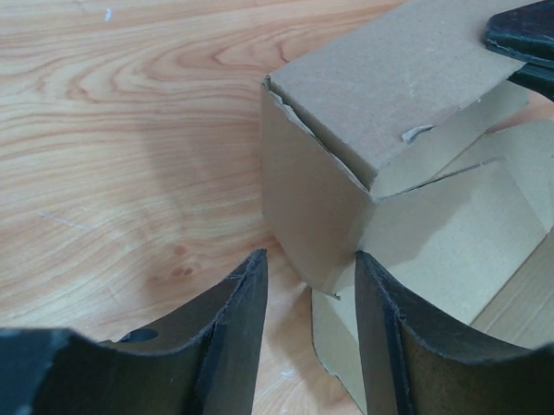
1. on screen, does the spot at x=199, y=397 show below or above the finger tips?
below
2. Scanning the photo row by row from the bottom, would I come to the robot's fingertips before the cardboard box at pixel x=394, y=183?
yes
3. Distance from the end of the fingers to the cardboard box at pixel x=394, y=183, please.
~11.8 cm
